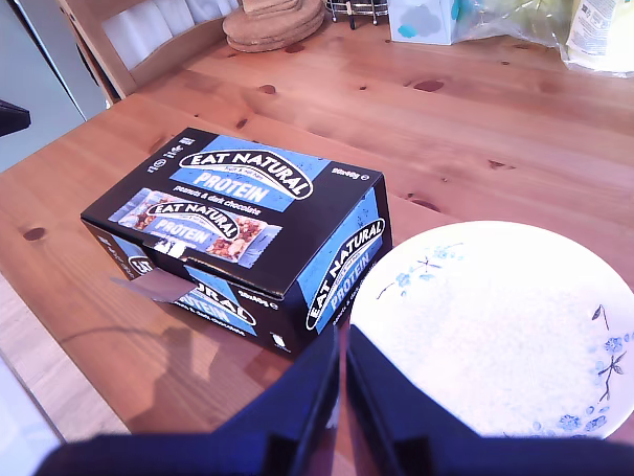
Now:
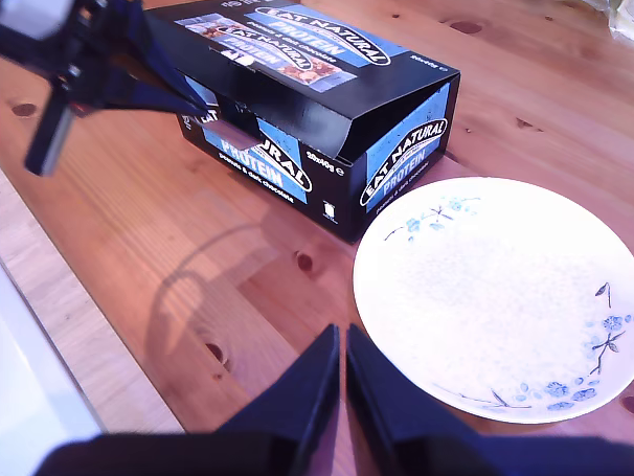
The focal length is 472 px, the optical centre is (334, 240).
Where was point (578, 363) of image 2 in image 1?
[586, 392]
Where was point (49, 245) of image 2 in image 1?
[66, 357]
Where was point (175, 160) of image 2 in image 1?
hidden
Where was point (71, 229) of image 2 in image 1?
[85, 339]
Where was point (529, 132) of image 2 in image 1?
[503, 171]
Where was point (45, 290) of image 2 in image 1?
[64, 402]
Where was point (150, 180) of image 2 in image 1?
hidden
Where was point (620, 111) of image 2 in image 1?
[588, 136]
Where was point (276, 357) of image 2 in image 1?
hidden
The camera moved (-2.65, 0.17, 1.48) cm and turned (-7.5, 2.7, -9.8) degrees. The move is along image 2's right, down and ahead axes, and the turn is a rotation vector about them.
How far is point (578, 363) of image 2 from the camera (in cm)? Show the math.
Match in image 1: (586, 392)
Lens distortion: small
Corrected for the turn = (586, 392) rotated by (7.5, -2.7, 9.8) degrees = (527, 360)
Parallax in x = 527 - 578 = -51 px
Pixels from centre = 527 - 334 = 193 px
Depth = (focal length · move right - pixels from centre · move ahead) / parallax = (472 · (-2.65) - 193 · 1.48) / (-51) = (-1250.8 - 285.64) / (-51) = -1536.44 / (-51) = 30.1 cm
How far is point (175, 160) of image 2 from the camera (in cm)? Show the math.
Match in image 1: hidden, so can't triangulate
Depth ≈ 47.1 cm
